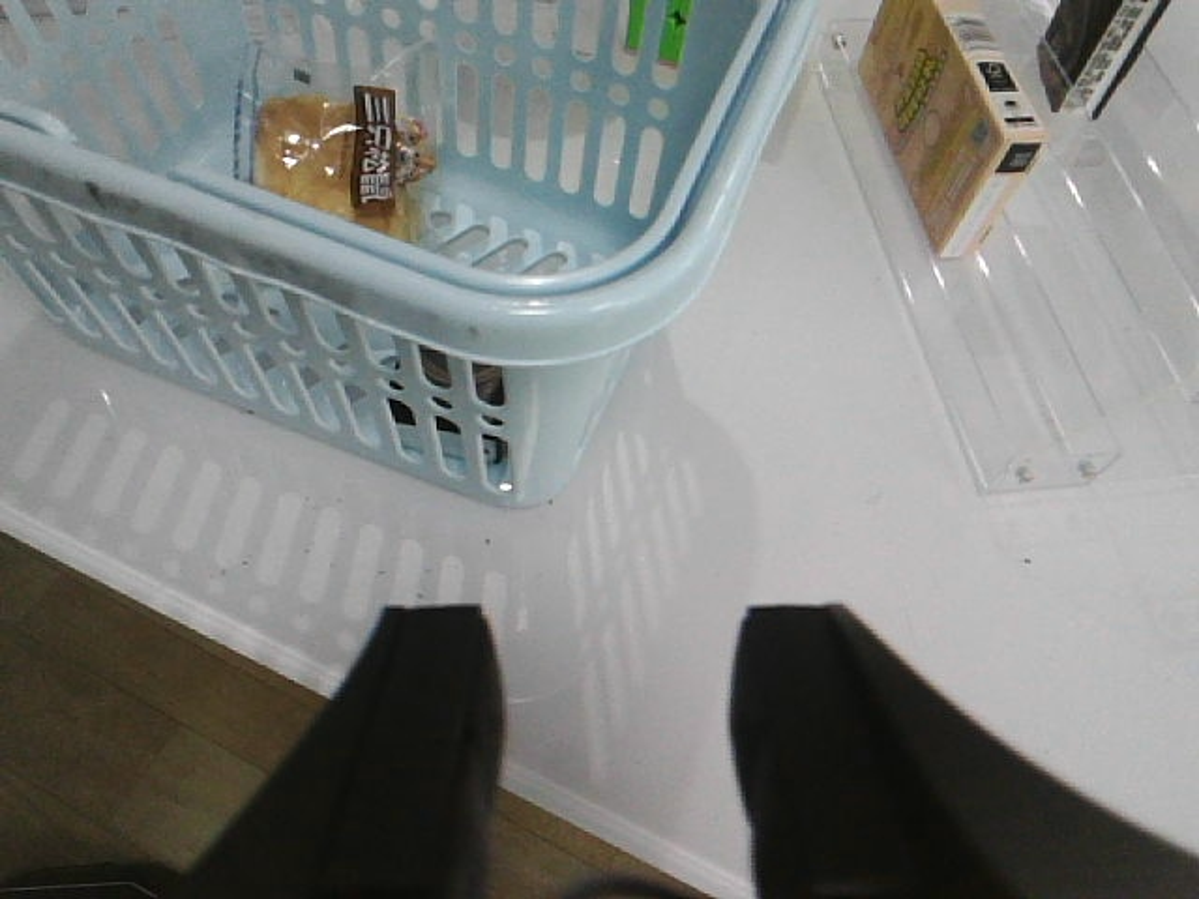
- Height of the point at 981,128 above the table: 3 in
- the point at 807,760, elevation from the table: 11 in
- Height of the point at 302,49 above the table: 2 in
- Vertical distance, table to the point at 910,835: 11 in
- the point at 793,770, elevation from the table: 11 in
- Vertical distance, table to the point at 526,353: 7 in
